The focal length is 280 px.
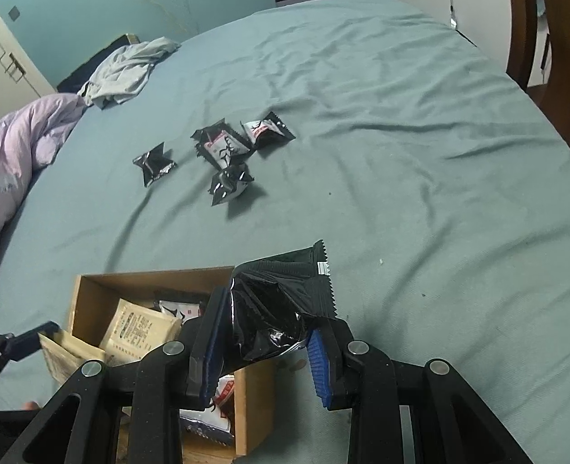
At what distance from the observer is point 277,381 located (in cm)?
21.5

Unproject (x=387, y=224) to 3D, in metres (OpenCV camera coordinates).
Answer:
(0.098, -0.007, 0.255)

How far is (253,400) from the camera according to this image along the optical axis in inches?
6.21

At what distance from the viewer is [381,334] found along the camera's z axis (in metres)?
0.211

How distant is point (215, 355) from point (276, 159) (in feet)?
0.910

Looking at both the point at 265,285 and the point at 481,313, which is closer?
the point at 265,285

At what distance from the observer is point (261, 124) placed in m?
0.322

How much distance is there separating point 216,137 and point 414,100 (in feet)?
0.893

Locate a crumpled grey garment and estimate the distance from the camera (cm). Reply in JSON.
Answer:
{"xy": [126, 71], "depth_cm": 58.0}

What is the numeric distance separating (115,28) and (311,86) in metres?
1.682

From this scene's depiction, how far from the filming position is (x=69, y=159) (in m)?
0.507

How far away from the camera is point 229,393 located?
16.6 centimetres

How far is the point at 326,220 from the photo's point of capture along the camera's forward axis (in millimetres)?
274

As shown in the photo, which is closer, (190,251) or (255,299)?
(255,299)

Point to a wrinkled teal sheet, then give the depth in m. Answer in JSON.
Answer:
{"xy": [400, 135], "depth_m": 0.299}

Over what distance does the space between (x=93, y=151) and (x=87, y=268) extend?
0.310m

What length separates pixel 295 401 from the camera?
20.3 cm

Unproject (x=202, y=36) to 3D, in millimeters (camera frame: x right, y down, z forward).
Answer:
(-242, -600, 678)

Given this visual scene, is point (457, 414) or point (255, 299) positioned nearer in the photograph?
point (457, 414)
